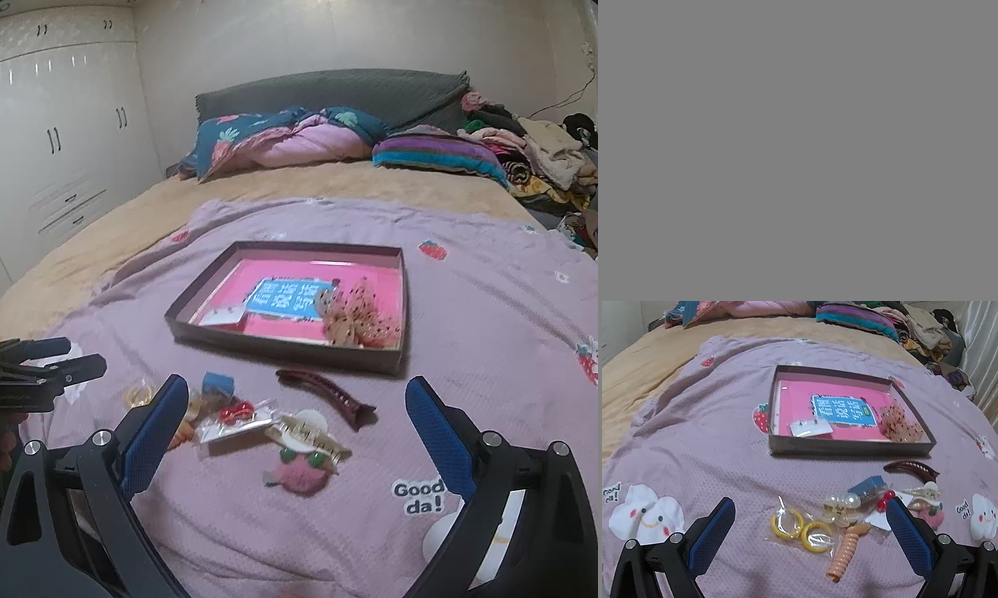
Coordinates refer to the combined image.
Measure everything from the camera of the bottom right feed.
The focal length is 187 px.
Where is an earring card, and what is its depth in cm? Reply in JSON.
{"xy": [811, 429], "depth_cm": 29.9}
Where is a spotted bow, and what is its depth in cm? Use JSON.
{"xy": [900, 425], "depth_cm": 32.5}
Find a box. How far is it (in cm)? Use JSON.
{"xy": [850, 449], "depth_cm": 27.5}
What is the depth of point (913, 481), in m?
0.271
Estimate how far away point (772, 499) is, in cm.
22.1
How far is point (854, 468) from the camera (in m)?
0.273
